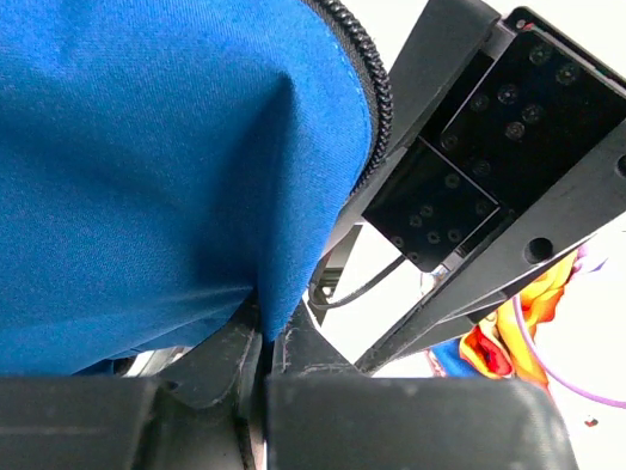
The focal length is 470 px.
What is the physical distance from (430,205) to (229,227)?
4.11 inches

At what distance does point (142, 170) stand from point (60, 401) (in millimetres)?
67

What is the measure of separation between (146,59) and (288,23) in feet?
0.081

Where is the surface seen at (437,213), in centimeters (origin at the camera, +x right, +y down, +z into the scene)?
(4.9, -0.8, 18.8)

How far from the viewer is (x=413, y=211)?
0.194 m

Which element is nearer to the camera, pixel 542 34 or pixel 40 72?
pixel 40 72

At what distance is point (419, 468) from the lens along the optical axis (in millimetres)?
30

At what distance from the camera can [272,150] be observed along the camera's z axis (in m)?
0.089

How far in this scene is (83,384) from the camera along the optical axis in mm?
34

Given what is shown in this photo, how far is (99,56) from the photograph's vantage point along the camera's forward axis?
76mm

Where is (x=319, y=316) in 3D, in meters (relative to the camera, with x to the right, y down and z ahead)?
(0.006, 0.081, 0.464)

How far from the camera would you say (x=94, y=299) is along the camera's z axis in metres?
0.122

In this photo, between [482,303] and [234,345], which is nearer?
[234,345]

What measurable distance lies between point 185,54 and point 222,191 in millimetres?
31

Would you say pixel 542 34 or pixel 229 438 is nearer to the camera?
pixel 229 438

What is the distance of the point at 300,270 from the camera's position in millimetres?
98

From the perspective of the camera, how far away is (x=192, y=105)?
84 mm

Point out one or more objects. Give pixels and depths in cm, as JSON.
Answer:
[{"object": "hem fabric", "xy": [99, 135], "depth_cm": 8.5}, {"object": "zipper teeth", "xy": [373, 60], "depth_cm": 8.8}]
